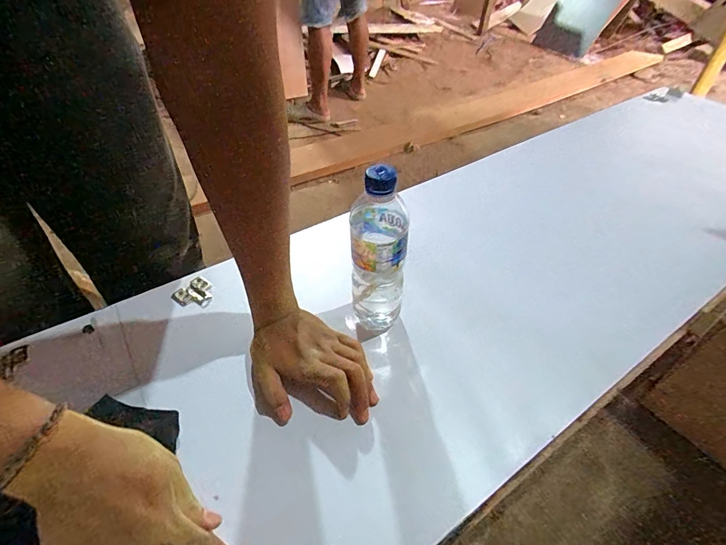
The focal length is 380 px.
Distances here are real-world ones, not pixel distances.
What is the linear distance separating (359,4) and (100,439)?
8.642ft

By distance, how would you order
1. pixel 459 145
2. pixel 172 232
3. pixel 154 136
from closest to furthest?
pixel 154 136
pixel 172 232
pixel 459 145

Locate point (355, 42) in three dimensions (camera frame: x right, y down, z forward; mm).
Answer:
(-51, -1435, 2384)

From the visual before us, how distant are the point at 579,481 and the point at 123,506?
0.864 metres

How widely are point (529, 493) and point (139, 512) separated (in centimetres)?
79.6

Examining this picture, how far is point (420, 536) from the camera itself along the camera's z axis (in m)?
0.356

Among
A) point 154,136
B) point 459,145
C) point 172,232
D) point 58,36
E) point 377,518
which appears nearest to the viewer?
point 377,518

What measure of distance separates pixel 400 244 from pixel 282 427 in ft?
0.791

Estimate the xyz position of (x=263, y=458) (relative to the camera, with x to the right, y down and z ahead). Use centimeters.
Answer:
(-10.5, 19.7, 40.6)

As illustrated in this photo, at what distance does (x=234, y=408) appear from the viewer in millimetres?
439

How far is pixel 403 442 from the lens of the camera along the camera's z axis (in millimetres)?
418

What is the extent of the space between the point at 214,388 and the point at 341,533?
0.212 m

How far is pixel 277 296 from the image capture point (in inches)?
16.78

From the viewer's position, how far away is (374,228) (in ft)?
1.537

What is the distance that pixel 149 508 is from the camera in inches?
11.66

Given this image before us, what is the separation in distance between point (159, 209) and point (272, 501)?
1.446 ft

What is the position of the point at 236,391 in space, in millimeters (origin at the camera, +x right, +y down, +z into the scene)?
(-151, 141, 453)

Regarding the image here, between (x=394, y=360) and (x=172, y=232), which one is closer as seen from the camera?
(x=394, y=360)

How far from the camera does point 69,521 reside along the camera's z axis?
0.280 meters

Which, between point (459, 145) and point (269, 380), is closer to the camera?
point (269, 380)

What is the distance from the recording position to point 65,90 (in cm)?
46.0

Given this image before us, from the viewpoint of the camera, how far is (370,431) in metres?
0.424
